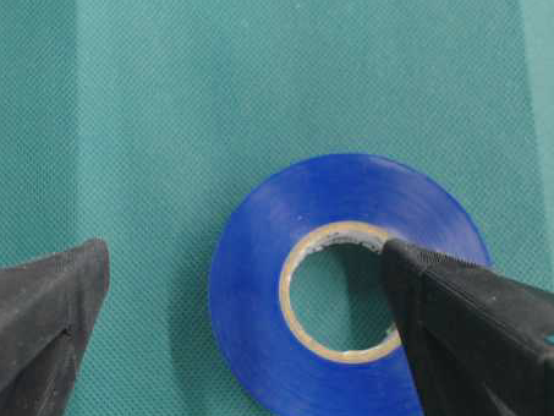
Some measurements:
When you look at this photo, can you tell me which of the two, pixel (553, 414) or pixel (316, 48), is positioned farther away from the camera that took it?
=> Pixel (316, 48)
In this photo, does pixel (264, 140) lie less than 10 cm from the point the shot was taken from? Write 1 for yes and 0 for no.
=> 0
quick check: pixel (440, 223) or pixel (502, 352) closer to cam?
=> Pixel (502, 352)
Tell me the distance between pixel (553, 414) and pixel (440, 223). Report lengths in cm.
=> About 11.9 cm
How far is pixel (502, 352) away from pixel (264, 140)? Report lengths in cm.
=> About 13.6 cm
How far away from the viewer does pixel (401, 48) sit? Report lengths in cm.
=> About 24.0 cm
What depth does the camera see pixel (358, 278) at? Report lengths in cm.
=> About 22.4 cm
Measure pixel (316, 48) to pixel (358, 278), straight line. Report lengths in cm.
=> About 7.1 cm
